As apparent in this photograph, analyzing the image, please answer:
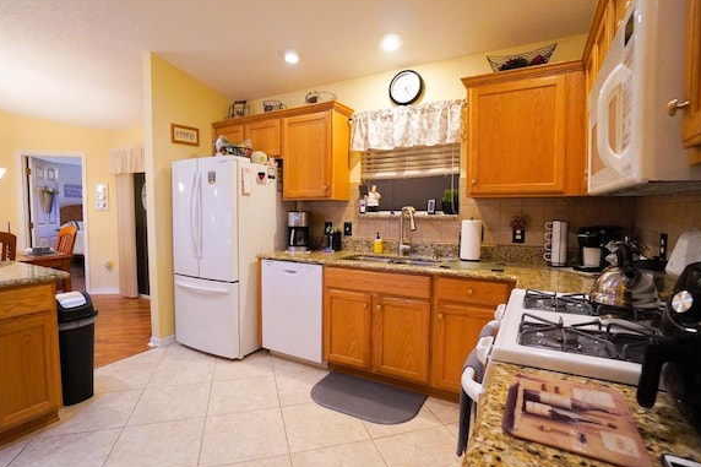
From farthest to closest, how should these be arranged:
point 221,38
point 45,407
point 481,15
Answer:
point 221,38 → point 481,15 → point 45,407

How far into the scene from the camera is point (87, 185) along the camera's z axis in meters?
4.82

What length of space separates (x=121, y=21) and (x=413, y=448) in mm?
3432

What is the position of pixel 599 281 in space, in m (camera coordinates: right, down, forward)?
(0.98, 0.19, 1.36)

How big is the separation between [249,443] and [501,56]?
2979 mm

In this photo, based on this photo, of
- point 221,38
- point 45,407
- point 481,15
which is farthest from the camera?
point 221,38

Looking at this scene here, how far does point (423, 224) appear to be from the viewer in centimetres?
287

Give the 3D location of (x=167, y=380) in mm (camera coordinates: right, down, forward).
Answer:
(-1350, 1082, 2486)

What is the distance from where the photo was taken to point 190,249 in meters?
2.92

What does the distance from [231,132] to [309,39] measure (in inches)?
49.8

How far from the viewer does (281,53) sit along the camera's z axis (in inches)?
110

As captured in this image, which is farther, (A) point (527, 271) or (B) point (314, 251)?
(B) point (314, 251)

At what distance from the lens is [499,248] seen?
2.60 metres

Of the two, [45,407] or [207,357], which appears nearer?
[45,407]

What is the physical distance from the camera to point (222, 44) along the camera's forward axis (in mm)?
2738

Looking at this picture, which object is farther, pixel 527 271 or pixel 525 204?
pixel 525 204

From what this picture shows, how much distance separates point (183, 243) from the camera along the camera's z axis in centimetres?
296

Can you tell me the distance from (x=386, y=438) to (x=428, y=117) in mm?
2273

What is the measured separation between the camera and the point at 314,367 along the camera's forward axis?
2737mm

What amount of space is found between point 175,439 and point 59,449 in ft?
1.87

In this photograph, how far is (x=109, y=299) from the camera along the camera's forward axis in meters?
4.68

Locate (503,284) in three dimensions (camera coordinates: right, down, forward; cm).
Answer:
(90, 30, 203)

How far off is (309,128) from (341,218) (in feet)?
2.83
